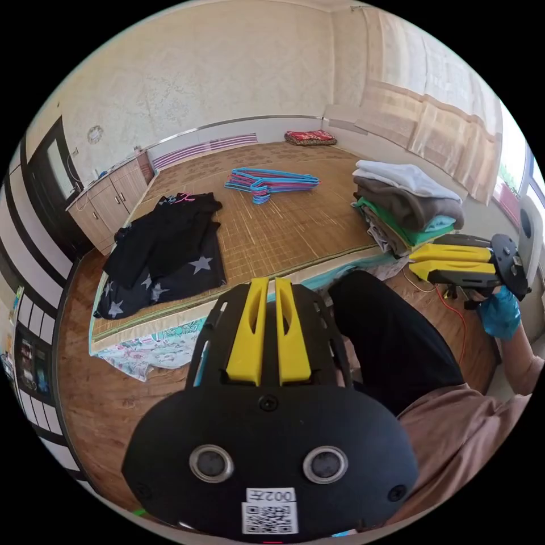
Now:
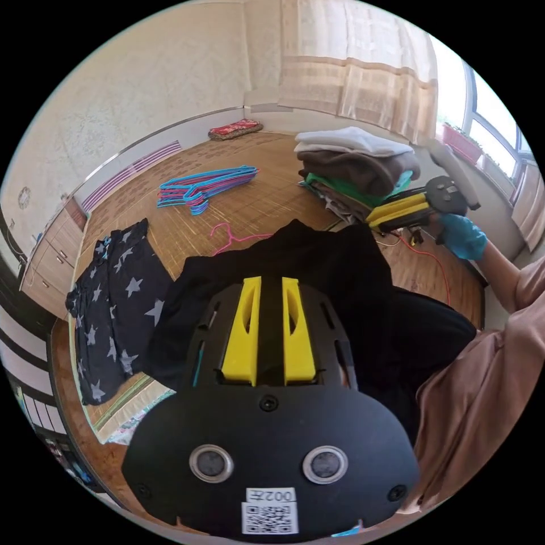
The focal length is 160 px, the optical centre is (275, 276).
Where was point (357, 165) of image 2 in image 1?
[401, 200]
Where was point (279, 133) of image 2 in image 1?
[349, 152]
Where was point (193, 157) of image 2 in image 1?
[266, 153]
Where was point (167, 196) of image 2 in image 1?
[235, 180]
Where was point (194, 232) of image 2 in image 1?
[251, 216]
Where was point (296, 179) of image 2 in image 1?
[350, 199]
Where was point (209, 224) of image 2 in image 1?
[265, 214]
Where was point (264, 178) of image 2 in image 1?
[323, 190]
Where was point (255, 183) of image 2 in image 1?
[314, 193]
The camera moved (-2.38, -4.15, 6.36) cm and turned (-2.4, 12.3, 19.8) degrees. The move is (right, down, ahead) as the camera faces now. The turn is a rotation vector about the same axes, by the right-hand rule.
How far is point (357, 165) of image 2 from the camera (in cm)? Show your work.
Match in image 1: (401, 200)
Lens distortion: too large to triangulate
Estimated depth ≈ 26.6 cm
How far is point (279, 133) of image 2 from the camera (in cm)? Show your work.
Match in image 1: (349, 152)
Lens distortion: too large to triangulate
Estimated depth ≈ 125.2 cm
